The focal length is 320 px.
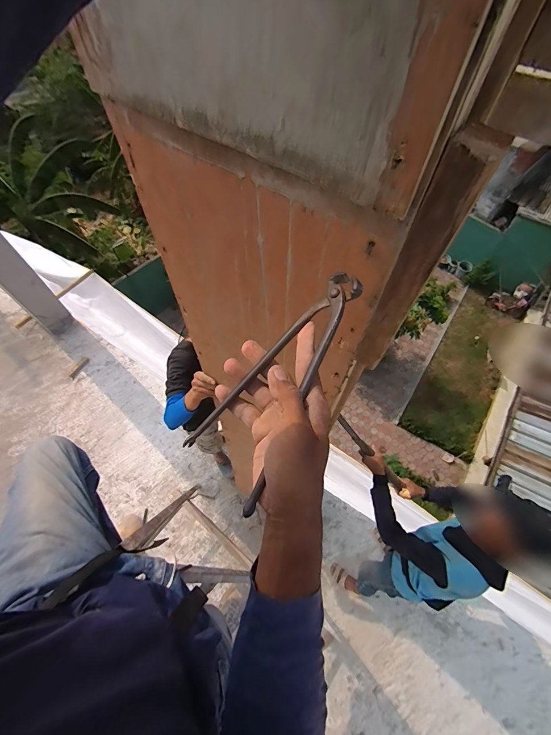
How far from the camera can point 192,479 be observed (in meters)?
2.385

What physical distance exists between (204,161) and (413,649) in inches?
106.12

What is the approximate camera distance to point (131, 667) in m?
0.288

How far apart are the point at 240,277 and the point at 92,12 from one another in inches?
11.98

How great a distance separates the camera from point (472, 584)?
1.074 meters

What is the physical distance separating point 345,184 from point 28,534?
683 mm

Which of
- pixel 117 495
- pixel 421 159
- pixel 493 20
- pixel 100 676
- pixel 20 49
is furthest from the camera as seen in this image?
pixel 117 495

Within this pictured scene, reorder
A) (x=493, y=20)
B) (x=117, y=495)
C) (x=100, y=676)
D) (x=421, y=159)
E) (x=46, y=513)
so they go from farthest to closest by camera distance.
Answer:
(x=117, y=495) > (x=46, y=513) > (x=100, y=676) > (x=421, y=159) > (x=493, y=20)

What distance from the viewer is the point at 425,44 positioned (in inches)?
7.38

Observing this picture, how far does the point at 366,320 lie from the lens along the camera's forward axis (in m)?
0.412

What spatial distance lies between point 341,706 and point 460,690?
0.703 m

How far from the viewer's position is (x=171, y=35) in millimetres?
278

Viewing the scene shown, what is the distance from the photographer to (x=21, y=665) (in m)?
0.221

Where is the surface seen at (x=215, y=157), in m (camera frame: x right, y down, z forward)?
(-0.066, -0.231, 0.355)

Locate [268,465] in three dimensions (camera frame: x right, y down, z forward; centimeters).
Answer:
(-0.5, 8.1, 26.7)

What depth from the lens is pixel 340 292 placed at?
1.036ft

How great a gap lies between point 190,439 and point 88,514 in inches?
16.32

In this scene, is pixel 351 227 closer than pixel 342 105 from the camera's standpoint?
No

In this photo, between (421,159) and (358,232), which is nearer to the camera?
(421,159)

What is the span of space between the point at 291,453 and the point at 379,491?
1.277 meters

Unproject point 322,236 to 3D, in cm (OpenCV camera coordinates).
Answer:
(5.1, -14.2, 35.1)

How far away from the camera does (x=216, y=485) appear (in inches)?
93.22

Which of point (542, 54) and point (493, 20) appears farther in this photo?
point (542, 54)
